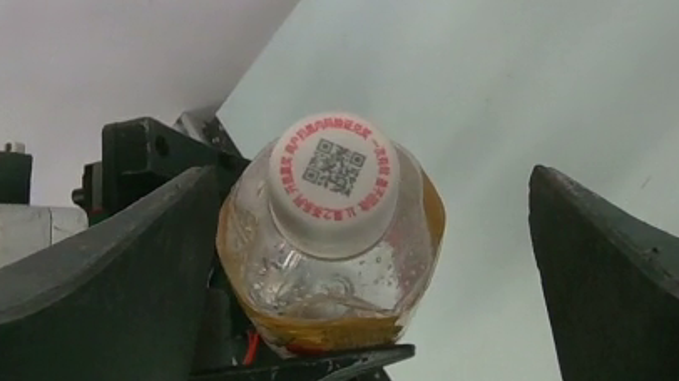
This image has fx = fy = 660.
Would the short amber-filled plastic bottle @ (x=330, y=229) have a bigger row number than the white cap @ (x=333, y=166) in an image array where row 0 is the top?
Yes
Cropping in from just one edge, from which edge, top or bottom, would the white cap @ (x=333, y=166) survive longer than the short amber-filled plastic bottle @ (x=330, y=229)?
Bottom
